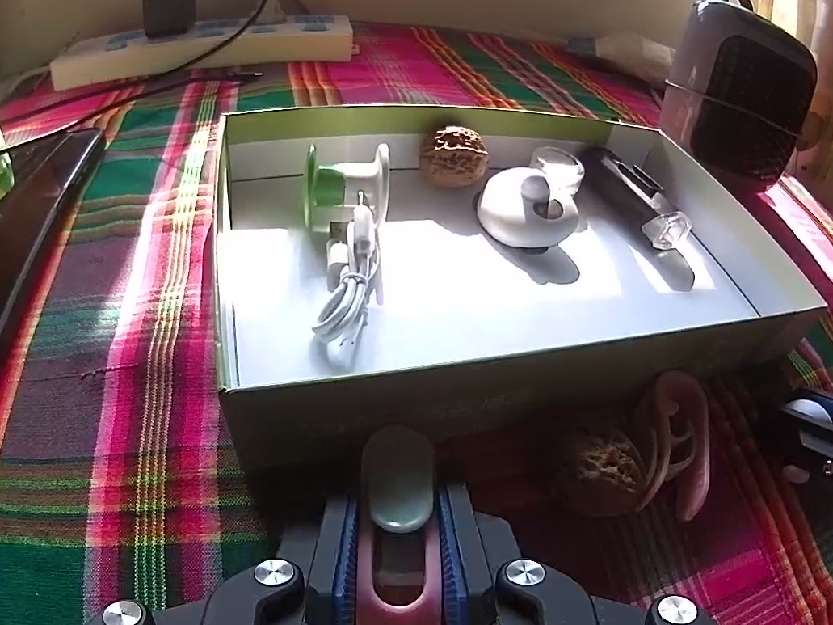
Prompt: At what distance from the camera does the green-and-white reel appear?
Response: Around 176mm.

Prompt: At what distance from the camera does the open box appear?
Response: Around 124mm.

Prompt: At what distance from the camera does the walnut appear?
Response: Around 205mm.

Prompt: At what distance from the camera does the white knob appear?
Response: Around 193mm.

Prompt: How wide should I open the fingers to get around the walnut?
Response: Around 31mm.

